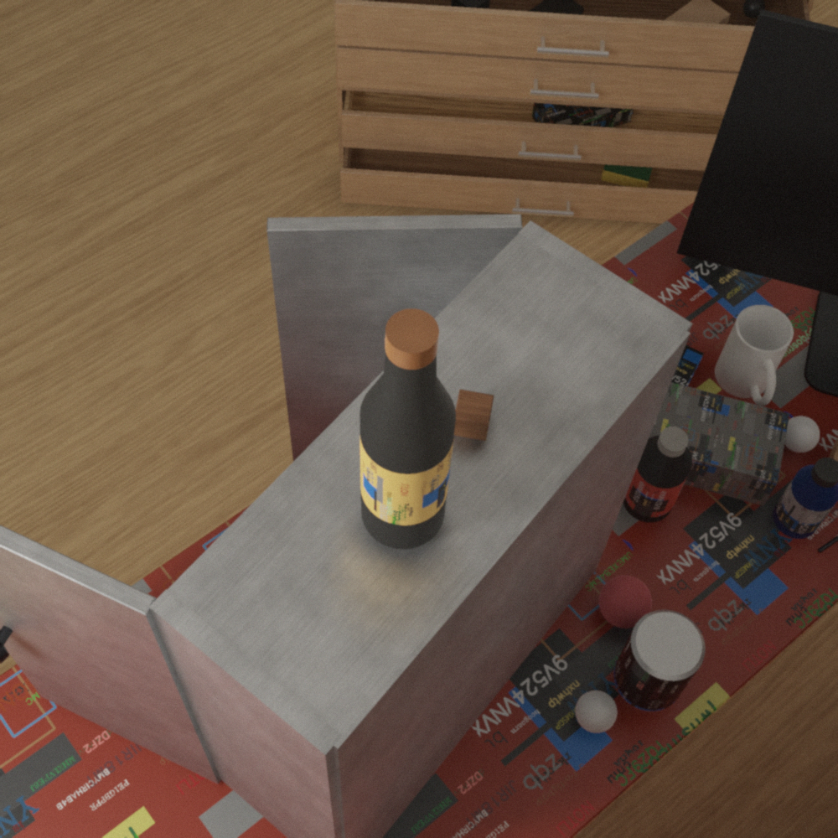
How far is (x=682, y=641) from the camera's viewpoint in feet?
4.057

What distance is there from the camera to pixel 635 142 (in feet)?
8.172

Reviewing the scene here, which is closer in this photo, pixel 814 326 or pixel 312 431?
pixel 312 431

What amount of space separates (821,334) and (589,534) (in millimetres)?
547

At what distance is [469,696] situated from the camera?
116.1cm

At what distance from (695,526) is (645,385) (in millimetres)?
512

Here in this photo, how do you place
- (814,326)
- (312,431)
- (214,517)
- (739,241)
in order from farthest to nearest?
1. (214,517)
2. (814,326)
3. (739,241)
4. (312,431)

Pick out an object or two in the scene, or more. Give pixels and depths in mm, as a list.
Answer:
- ball [624,601]: 1316 mm
- bottle [406,437]: 749 mm

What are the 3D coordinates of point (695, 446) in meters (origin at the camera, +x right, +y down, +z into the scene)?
(0.312, 0.031, 1.405)

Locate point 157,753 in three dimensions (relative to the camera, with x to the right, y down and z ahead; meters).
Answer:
(-0.266, 0.341, 1.267)

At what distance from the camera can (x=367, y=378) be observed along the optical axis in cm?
122.2

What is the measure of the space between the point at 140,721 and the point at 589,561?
47.7 cm

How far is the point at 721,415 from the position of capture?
1.426 meters

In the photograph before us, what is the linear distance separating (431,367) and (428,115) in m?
1.984

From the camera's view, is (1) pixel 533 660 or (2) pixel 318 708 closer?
(2) pixel 318 708

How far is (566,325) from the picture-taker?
3.213 feet

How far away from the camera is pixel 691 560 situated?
140.1 centimetres

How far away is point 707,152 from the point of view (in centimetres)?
250.2
